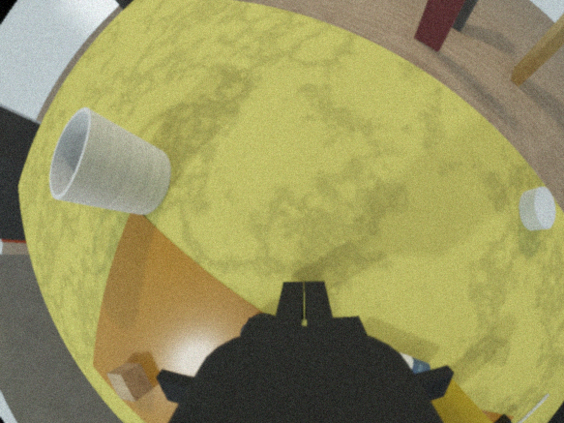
What is the two-direction offset between the gripper axis and the cylinder at (537, 209)?
a: left 20.2 centimeters and up 6.0 centimeters b: left 20.2 centimeters and down 6.0 centimeters c: right 20.2 centimeters and down 6.0 centimeters d: right 20.2 centimeters and up 6.0 centimeters
=> d
You're looking through the wrist camera. How would you move to aim straight at the cylinder at (461, 416)?
a: left 10.7 centimeters and up 7.9 centimeters b: right 10.7 centimeters and down 7.9 centimeters c: left 10.7 centimeters and down 7.9 centimeters d: right 10.7 centimeters and up 7.9 centimeters
=> b
Tell me how far the end effector's fingertips are from the spot at pixel (199, 224).
a: 9.8 centimeters b: 2.8 centimeters c: 6.4 centimeters d: 4.2 centimeters
=> a
distance left right from fingers to the mug at (107, 166)?
a: left 13.0 centimeters b: right 13.0 centimeters
=> a
Right or left: which way to slide the gripper toward the spot at pixel (220, 214)?
a: left b: right
=> a
Compared with the jaws, is the cube at (130, 381) on the left or the right?
a: left b: right
=> a
